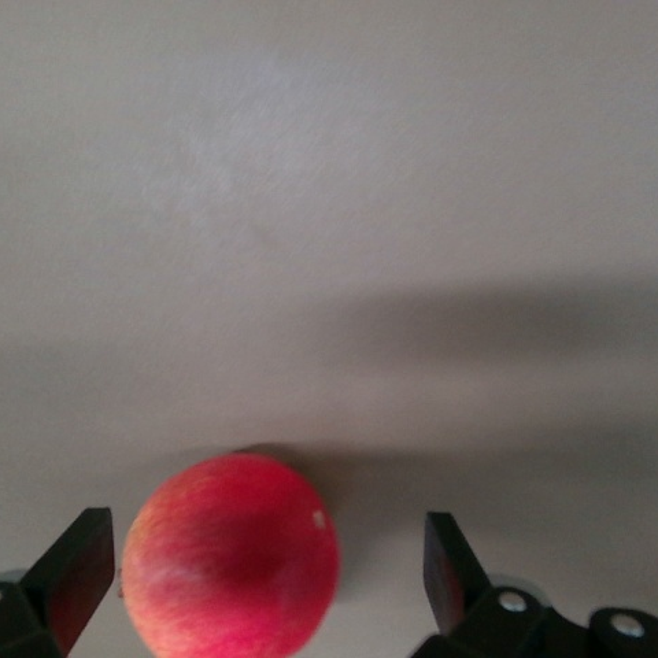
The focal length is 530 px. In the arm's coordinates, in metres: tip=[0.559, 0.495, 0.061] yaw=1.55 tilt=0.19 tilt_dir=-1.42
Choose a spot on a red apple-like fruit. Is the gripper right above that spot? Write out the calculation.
Red apple-like fruit: pixel (229, 561)
Where the gripper would land: (290, 488)
Error right in the image ≈ -0.017 m
Error up in the image ≈ -0.017 m
Image right, in the arm's axes = (cos(yaw), sin(yaw)) = (cos(1.55), sin(1.55)) = (0.021, 1.000)
Image up, in the arm's axes = (-sin(yaw), cos(yaw)) = (-1.000, 0.021)
Move = error right · image right + error up · image up = -0.017 · (0.021, 1.000) + (-0.017) · (-1.000, 0.021) = (0.017, -0.017) m
Target = tip + move = (0.559, 0.495) + (0.017, -0.017) = (0.576, 0.478) m
Distance to move = √(0.017² + (-0.017)²) = 0.024 m
Lined up (within 0.02 m)? 0.024 ≥ 0.02, so no
